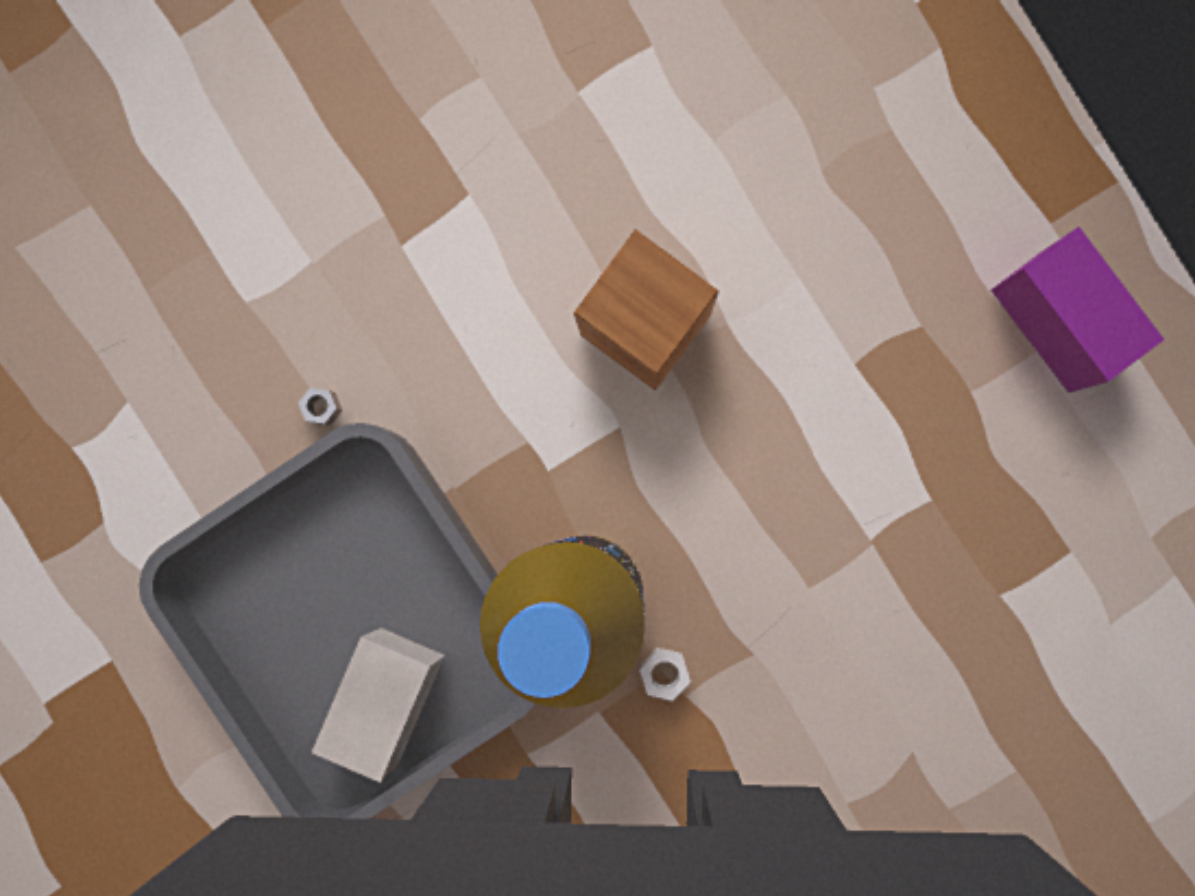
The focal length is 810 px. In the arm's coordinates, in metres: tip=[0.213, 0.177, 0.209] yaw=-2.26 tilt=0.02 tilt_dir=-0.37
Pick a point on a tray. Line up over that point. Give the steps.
Tray: at (308, 602)
Where the gripper would land: (634, 656)
Error right in the picture ≈ -0.192 m
Error up in the picture ≈ 0.000 m
Picture right, in the arm's axes = (cos(yaw), sin(yaw)) = (cos(-2.26), sin(-2.26)) = (-0.636, -0.772)
Picture up, in the arm's axes = (-sin(yaw), cos(yaw)) = (0.772, -0.636)
Move = error right × picture right + error up × picture up = -0.192 × (-0.636, -0.772) + 0.000 × (0.772, -0.636) = (0.122, 0.148) m
Goal = tip + move = (0.213, 0.177) + (0.122, 0.148) = (0.335, 0.325) m
Length of the move = √(0.122² + 0.148²) = 0.192 m
Lined up already (within 0.02 m)? 0.192 ≥ 0.02, so no
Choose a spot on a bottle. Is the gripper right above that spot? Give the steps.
Bottle: at (559, 635)
Where the gripper would land: (634, 656)
Error right in the picture ≈ -0.025 m
Error up in the picture ≈ 0.016 m
Picture right, in the arm's axes = (cos(yaw), sin(yaw)) = (cos(-2.26), sin(-2.26)) = (-0.636, -0.772)
Picture up, in the arm's axes = (-sin(yaw), cos(yaw)) = (0.772, -0.636)
Move = error right × picture right + error up × picture up = -0.025 × (-0.636, -0.772) + 0.016 × (0.772, -0.636) = (0.028, 0.009) m
Goal = tip + move = (0.213, 0.177) + (0.028, 0.009) = (0.241, 0.186) m
Length of the move = √(0.028² + 0.009²) = 0.029 m
Lined up (within 0.02 m)? 0.029 ≥ 0.02, so no
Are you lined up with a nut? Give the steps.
Nut: at (674, 685)
Where the gripper would land: (634, 656)
Error right in the picture ≈ 0.023 m
Error up in the picture ≈ -0.041 m
Picture right, in the arm's axes = (cos(yaw), sin(yaw)) = (cos(-2.26), sin(-2.26)) = (-0.636, -0.772)
Picture up, in the arm's axes = (-sin(yaw), cos(yaw)) = (0.772, -0.636)
Move = error right × picture right + error up × picture up = 0.023 × (-0.636, -0.772) + (-0.041) × (0.772, -0.636) = (-0.046, 0.008) m
Goal = tip + move = (0.213, 0.177) + (-0.046, 0.008) = (0.167, 0.185) m
Length of the move = √((-0.046)² + 0.008²) = 0.047 m
Lined up (within 0.02 m)? 0.047 ≥ 0.02, so no
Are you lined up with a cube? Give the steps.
Cube: at (644, 310)
Where the gripper would land: (634, 656)
Error right in the picture ≈ 0.000 m
Error up in the picture ≈ 0.162 m
Picture right, in the arm's axes = (cos(yaw), sin(yaw)) = (cos(-2.26), sin(-2.26)) = (-0.636, -0.772)
Picture up, in the arm's axes = (-sin(yaw), cos(yaw)) = (0.772, -0.636)
Move = error right × picture right + error up × picture up = 0.000 × (-0.636, -0.772) + 0.162 × (0.772, -0.636) = (0.125, -0.103) m
Goal = tip + move = (0.213, 0.177) + (0.125, -0.103) = (0.338, 0.074) m
Length of the move = √(0.125² + (-0.103)²) = 0.162 m
Lined up (within 0.02 m)? 0.162 ≥ 0.02, so no
